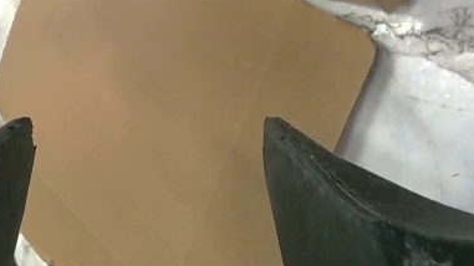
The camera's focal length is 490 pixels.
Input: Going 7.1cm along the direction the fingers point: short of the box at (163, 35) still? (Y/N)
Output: Y
